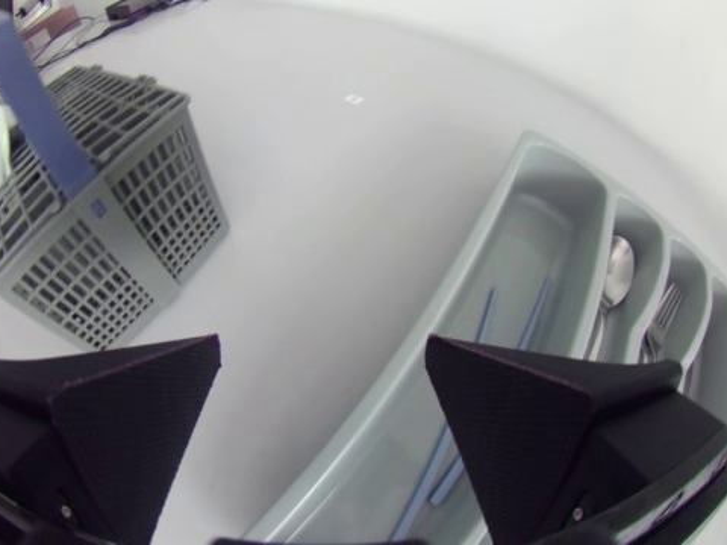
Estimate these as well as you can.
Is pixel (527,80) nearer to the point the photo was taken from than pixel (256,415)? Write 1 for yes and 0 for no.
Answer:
0
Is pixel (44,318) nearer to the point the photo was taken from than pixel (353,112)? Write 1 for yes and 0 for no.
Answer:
1
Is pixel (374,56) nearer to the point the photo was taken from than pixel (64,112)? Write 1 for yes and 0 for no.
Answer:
0
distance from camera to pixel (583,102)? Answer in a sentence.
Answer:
As far as I can tell, pixel (583,102) is 404 millimetres from the camera.
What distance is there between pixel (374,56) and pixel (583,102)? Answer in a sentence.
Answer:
The Euclidean distance from pixel (374,56) to pixel (583,102) measures 330 millimetres.
